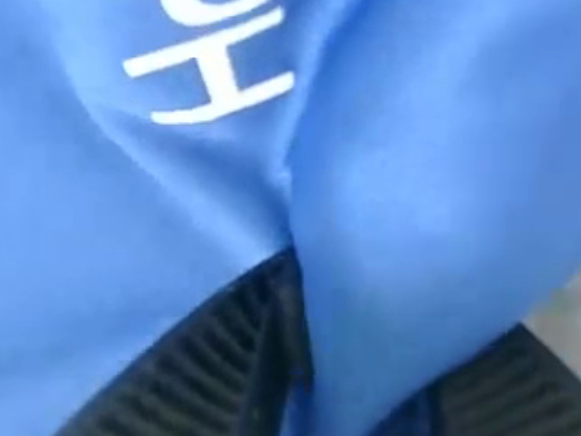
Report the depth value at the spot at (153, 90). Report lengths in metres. 0.139 metres or so.
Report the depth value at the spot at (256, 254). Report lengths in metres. 0.151 metres or so.
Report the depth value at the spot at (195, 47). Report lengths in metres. 0.133 metres or so.
